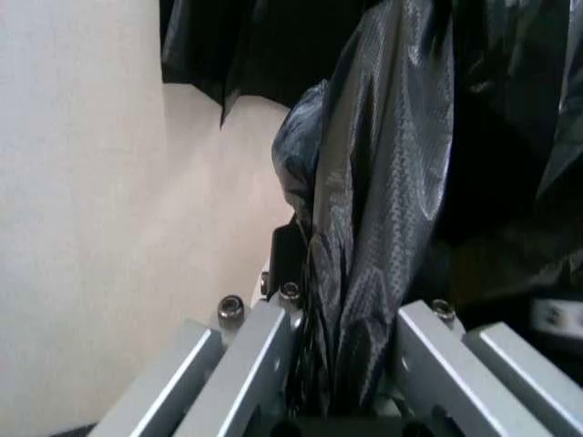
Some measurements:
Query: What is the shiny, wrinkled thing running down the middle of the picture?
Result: It looks like a bunched-up black plastic bag.
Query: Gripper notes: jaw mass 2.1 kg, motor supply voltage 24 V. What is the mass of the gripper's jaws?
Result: The gripper's jaws have a mass of 2.1 kg.
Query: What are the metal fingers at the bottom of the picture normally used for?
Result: They are normally used for gripping and holding things.
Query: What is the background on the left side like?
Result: A plain, pale off-white surface
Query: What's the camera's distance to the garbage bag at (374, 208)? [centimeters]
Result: Roughly 8.6 cm from the viewpoint.
